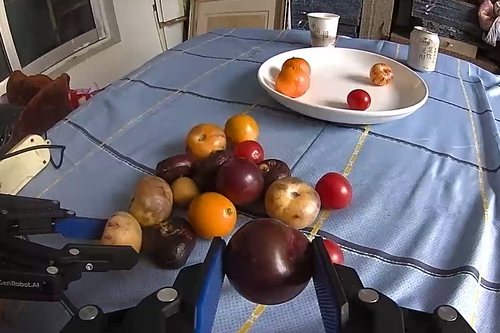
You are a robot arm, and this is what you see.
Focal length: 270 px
Input: Would the dark brown fruit at [266, 257] need a longer hook than the paper cup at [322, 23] to pull it in to the camera?
Output: no
Input: A rope from the camera is just long enough to reach the paper cup. Would it reach the dark brown fruit at [266, 257] too?
Output: yes
Input: If the white oval dish at [339, 71] were slid straight up to the top edge of the photo, would it still be in the left half?
Output: no
Input: Which side of the image, right or left, is farther from the white oval dish at [339, 71]?
Output: left
